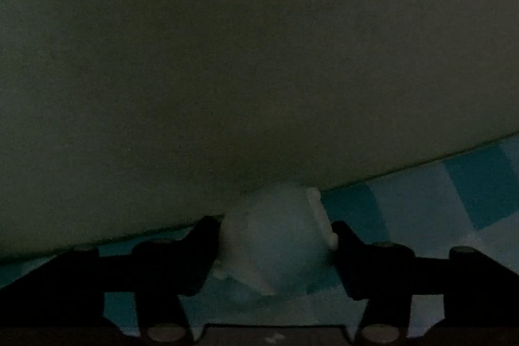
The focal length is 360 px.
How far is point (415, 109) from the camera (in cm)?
15.9
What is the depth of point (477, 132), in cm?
20.9
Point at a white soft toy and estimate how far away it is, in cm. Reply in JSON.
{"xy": [277, 238], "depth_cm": 12.7}
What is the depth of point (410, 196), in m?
0.208
